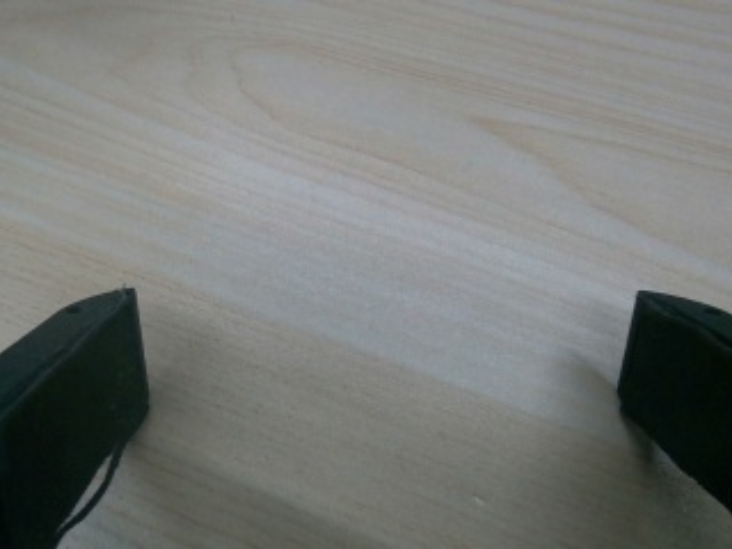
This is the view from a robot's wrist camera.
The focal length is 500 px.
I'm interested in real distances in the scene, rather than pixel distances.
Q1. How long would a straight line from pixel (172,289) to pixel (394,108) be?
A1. about 0.075 meters

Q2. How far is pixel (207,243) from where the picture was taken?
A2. about 0.112 meters

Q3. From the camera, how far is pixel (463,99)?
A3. about 0.138 meters

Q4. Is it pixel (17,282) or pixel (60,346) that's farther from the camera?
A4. pixel (17,282)

